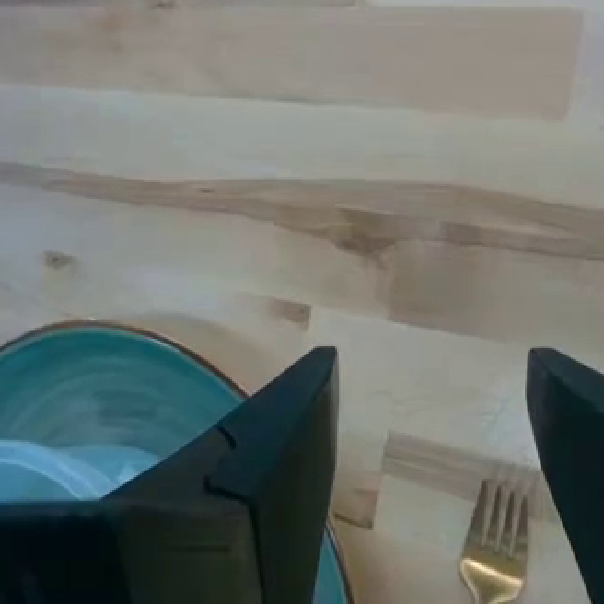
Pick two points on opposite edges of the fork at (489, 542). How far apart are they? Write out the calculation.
Actual size ≈ 2.3 cm
Opposite edges: (467, 539), (527, 548)
Size in the image = √((527 − 467)² + (548 − 539)²) = 61 px
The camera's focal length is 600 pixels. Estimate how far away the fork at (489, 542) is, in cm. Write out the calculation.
Depth = focal length × actual size ÷ size in the image = 600 × 2.3 ÷ 61 = 22.6 cm
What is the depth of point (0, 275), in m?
0.329
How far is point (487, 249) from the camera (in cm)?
23.6
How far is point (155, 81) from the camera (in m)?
0.296
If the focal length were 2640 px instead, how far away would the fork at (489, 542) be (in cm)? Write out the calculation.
Depth = focal length × actual size ÷ size in the image = 2640 × 2.3 ÷ 61 = 99.5 cm
